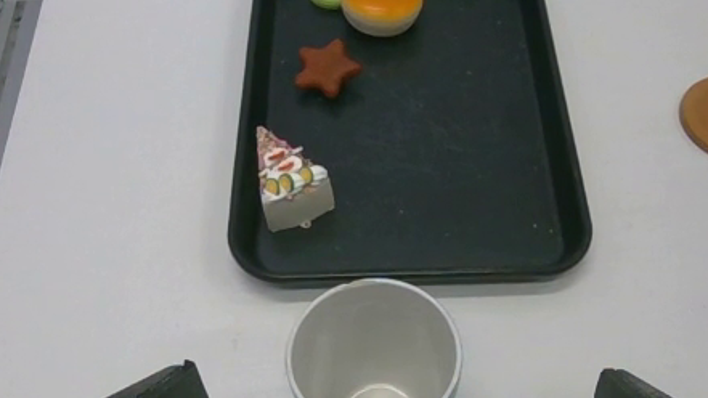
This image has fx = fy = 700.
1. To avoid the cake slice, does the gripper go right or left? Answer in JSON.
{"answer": "right"}
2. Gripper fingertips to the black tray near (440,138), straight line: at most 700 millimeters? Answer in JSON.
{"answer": true}
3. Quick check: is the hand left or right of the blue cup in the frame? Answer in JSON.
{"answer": "right"}
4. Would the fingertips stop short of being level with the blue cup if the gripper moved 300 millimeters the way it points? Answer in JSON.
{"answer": false}
